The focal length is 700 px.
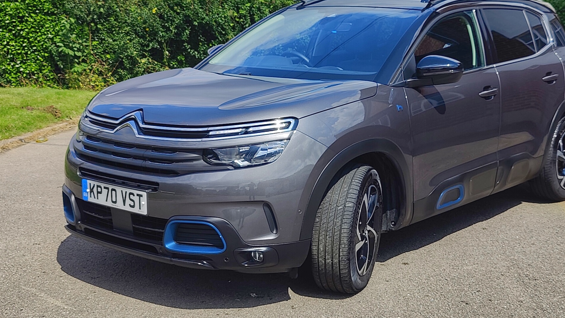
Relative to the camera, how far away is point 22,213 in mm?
5945

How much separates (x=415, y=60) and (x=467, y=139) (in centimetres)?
70

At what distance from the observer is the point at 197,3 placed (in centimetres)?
1405

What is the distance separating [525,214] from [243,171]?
10.8ft

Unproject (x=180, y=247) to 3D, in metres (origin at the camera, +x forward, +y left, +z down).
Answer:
(3.67, 0.53, 0.47)

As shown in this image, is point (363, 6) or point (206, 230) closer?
point (206, 230)

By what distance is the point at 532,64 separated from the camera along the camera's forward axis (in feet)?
18.1

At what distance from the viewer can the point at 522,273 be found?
14.7 feet

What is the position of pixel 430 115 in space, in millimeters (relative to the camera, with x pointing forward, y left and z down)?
(4430, -949, -280)

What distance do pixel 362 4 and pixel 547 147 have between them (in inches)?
79.2

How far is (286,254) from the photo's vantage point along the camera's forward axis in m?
3.68

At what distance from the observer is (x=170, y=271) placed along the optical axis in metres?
4.55

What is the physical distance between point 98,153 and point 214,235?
0.86 m

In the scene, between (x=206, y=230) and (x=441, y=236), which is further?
(x=441, y=236)

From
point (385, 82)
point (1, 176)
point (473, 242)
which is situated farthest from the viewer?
point (1, 176)

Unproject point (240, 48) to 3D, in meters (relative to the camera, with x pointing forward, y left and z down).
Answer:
(5.38, 0.32, -0.86)

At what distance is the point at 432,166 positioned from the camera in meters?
4.48

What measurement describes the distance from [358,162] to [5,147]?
606 centimetres

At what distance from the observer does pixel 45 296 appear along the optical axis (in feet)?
13.6

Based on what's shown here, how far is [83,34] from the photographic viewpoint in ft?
44.4

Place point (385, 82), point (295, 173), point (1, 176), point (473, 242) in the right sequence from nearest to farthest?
point (295, 173) < point (385, 82) < point (473, 242) < point (1, 176)

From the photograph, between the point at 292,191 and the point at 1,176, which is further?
the point at 1,176

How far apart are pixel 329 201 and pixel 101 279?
5.21ft
